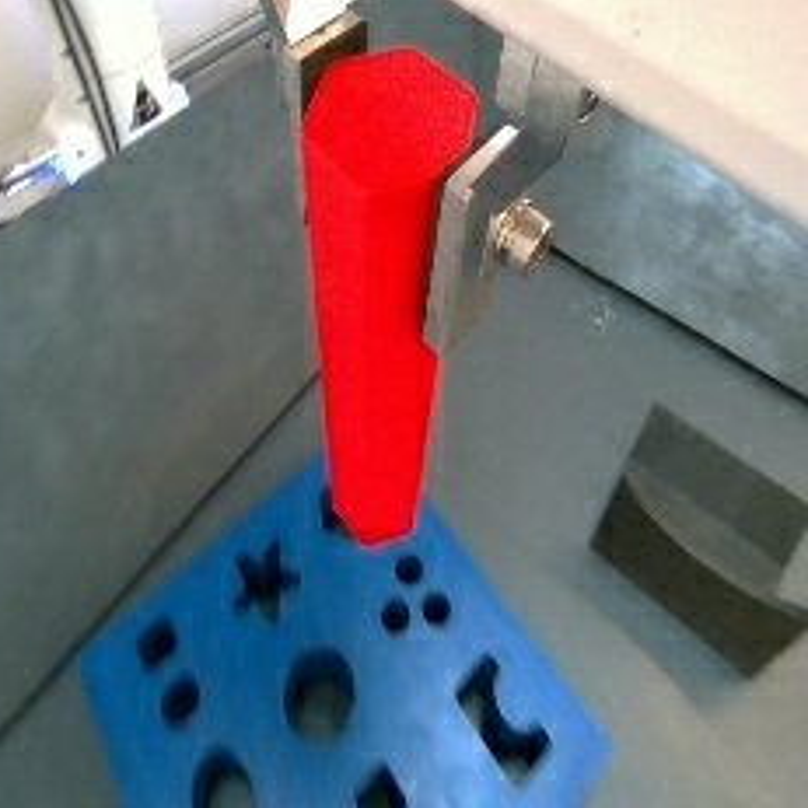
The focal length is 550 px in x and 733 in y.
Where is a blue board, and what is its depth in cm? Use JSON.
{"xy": [295, 659], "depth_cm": 33.7}
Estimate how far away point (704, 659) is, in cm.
38.0
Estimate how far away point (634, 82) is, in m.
0.07
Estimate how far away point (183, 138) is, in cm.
44.8
